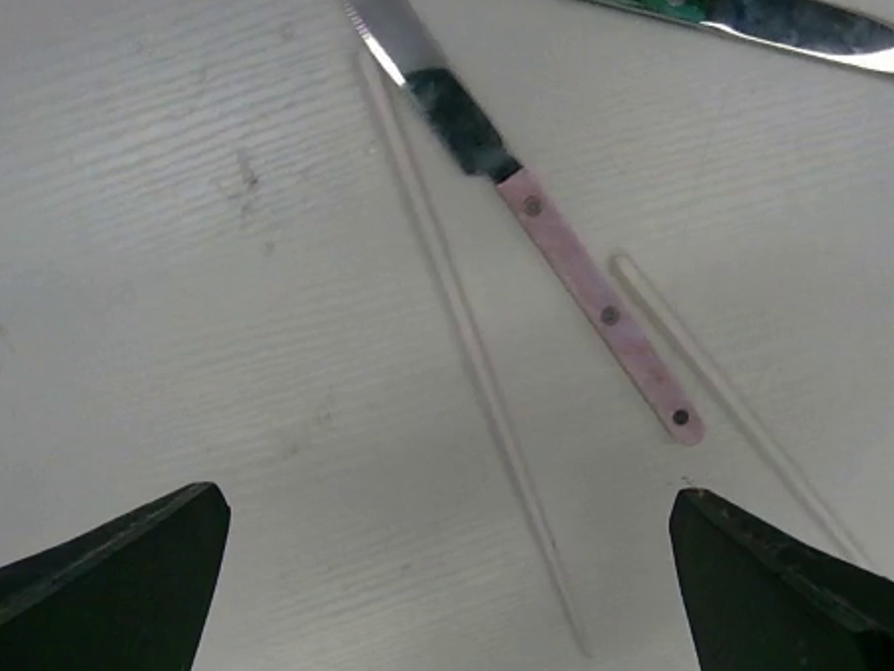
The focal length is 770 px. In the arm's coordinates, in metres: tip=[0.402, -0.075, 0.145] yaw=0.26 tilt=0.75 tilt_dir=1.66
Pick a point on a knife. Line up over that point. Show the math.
Knife: pixel (764, 16)
Going straight down, the gripper lands at: (408, 410)
Gap right in the image: about 0.119 m
Gap up in the image: about 0.134 m
Image right, in the arm's axes = (cos(yaw), sin(yaw)) = (cos(0.26), sin(0.26)) = (0.966, 0.257)
Image up, in the arm's axes = (-sin(yaw), cos(yaw)) = (-0.257, 0.966)
Move = gap right * image right + gap up * image up = 0.119 * (0.966, 0.257) + 0.134 * (-0.257, 0.966) = (0.081, 0.160) m
Target = tip + move = (0.402, -0.075) + (0.081, 0.160) = (0.483, 0.085) m
Distance to move = sqrt(0.081^2 + 0.160^2) = 0.179 m
Already lined up (within 0.02 m)? 0.179 >= 0.02, so no
